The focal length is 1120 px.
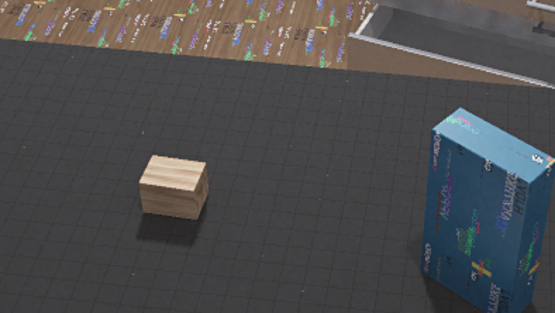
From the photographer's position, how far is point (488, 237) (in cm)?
90.2

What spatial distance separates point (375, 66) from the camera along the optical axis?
7.292ft

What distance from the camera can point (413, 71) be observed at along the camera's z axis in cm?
218.7

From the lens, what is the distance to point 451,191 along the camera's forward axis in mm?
906

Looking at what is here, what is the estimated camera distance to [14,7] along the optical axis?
2.70 m

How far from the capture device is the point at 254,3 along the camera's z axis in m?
2.69

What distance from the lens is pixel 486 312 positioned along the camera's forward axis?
955mm

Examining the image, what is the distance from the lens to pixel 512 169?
0.85m
